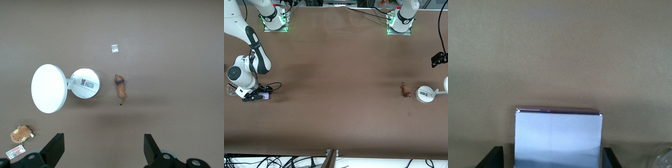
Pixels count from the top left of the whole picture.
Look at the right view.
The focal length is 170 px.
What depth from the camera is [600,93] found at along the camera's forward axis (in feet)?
0.513

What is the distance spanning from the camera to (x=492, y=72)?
153 millimetres

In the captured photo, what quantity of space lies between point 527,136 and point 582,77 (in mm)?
71

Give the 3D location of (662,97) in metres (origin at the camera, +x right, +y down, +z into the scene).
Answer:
(0.099, 0.013, 0.158)

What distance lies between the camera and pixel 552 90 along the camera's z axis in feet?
0.510

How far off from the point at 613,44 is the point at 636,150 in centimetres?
10.6

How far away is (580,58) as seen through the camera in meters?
0.154

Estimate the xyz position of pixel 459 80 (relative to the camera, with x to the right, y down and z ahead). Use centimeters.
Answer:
(-9.0, -0.3, 15.3)

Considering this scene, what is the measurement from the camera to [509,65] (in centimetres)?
15.3

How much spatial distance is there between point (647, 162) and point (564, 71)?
0.122 meters

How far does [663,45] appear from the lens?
155 millimetres

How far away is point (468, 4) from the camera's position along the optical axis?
0.492ft

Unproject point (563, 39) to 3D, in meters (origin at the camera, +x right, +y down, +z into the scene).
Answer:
(0.003, -0.040, 0.153)

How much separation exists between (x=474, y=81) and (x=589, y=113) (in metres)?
0.106

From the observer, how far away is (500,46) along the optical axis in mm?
152

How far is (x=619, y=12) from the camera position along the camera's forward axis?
0.153 metres

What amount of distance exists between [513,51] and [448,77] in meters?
0.062

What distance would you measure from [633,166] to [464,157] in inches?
6.39
